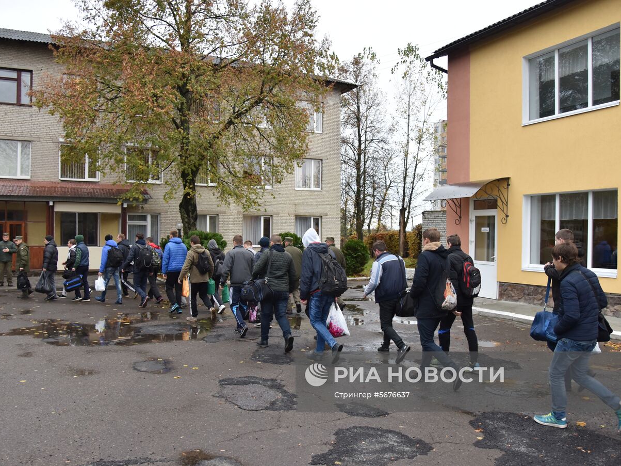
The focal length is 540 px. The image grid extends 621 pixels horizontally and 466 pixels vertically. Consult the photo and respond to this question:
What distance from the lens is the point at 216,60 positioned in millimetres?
23114

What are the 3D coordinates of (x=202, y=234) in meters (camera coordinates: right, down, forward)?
(-4.18, 0.04, 20.77)

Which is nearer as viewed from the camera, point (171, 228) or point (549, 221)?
point (549, 221)

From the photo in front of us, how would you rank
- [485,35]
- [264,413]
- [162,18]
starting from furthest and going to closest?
[162,18]
[485,35]
[264,413]

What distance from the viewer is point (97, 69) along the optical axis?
61.7 ft

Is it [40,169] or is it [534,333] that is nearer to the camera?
[534,333]

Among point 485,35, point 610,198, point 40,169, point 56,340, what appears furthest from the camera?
point 40,169

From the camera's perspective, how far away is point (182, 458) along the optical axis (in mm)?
4220

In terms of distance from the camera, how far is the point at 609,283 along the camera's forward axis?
11547 mm

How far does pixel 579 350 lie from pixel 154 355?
18.3 feet

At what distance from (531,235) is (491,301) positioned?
1958 mm

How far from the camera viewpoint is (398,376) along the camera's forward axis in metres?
6.77

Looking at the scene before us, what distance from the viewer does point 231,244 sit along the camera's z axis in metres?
28.4

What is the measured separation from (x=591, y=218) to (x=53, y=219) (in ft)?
66.3

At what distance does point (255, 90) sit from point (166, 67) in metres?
3.29

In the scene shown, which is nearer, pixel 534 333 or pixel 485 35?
pixel 534 333

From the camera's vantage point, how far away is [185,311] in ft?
40.3

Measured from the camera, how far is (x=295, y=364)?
740 centimetres

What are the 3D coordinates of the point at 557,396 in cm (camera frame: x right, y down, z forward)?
(226, 149, 501)

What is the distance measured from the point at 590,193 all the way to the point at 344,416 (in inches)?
365

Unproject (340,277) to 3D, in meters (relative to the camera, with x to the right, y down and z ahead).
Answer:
(0.41, 0.60, 7.36)

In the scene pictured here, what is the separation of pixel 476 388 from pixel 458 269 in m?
1.44

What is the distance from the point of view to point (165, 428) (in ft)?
15.9
